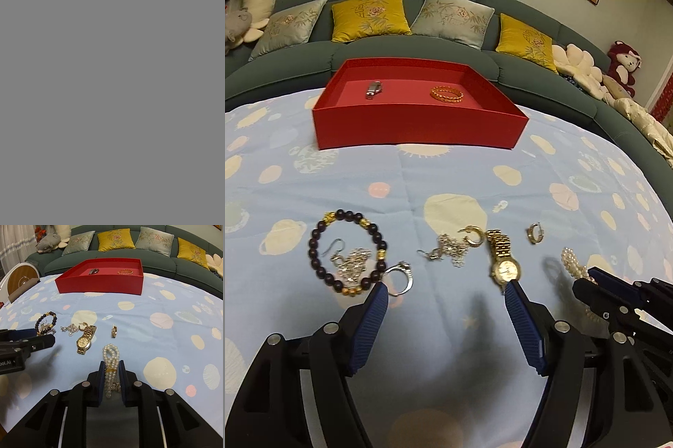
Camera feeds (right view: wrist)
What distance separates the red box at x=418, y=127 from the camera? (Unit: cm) Somewhere near 20.5 cm.
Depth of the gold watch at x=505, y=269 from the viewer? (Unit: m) About 0.152 m.
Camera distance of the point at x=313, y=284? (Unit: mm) Its depth is about 118 mm.
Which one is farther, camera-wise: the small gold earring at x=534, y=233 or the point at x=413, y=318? The small gold earring at x=534, y=233 is further.
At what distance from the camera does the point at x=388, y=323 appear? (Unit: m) Depth: 0.118 m.
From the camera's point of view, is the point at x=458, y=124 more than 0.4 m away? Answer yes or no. no
